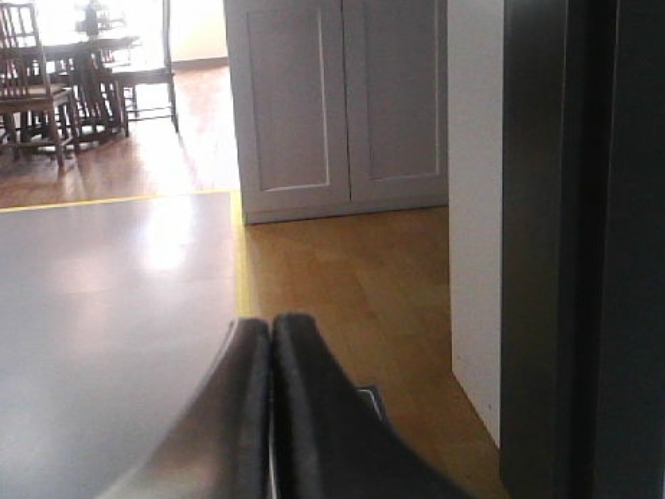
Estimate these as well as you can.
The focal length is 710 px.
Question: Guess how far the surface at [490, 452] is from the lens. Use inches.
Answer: about 66.0 in

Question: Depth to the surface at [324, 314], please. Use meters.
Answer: about 2.336 m

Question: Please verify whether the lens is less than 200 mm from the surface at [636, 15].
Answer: no

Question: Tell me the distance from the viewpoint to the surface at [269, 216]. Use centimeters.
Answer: about 323.8 cm

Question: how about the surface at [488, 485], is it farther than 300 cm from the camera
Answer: no

